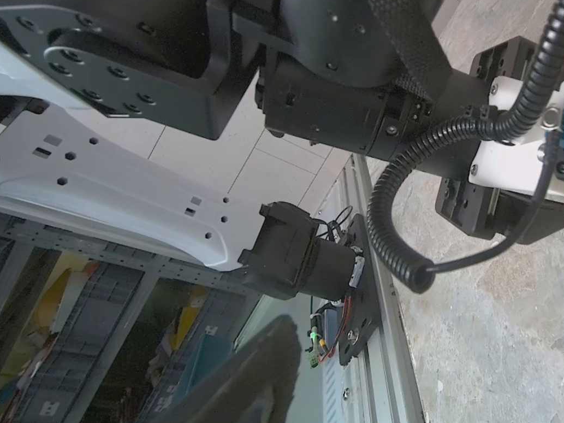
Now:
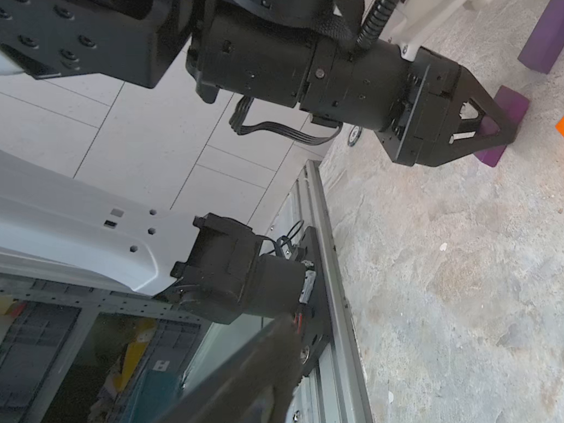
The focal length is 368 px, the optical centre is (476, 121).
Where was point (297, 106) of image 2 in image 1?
moved
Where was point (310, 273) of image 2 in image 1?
[359, 259]
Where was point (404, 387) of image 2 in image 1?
[454, 378]
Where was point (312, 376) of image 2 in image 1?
[360, 357]
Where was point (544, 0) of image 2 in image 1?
out of view
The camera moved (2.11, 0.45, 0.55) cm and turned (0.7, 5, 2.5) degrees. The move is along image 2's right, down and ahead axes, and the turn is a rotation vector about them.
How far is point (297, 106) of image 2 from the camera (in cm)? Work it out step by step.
Same point in image 1: it moved, so can't triangulate
Depth ≈ 23.4 cm
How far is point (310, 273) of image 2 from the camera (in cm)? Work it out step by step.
Same point in image 1: (359, 259)
Lens distortion: small, but non-square pixels can throw off triangulation
Depth ≈ 45.7 cm
